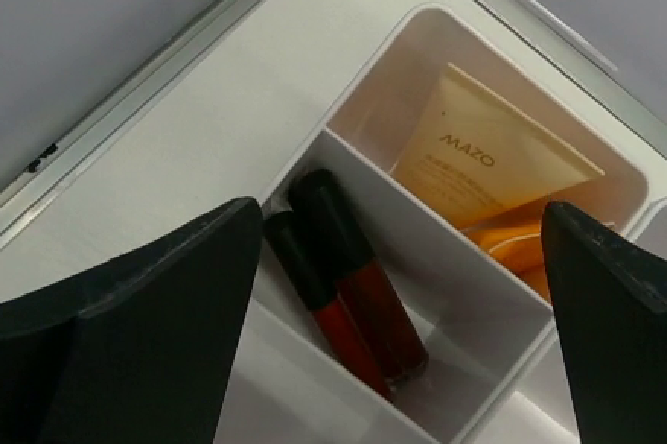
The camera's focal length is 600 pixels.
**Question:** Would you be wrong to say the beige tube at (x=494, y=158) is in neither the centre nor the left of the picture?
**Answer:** No.

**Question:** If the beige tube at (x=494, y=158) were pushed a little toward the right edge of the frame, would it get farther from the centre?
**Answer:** Yes.

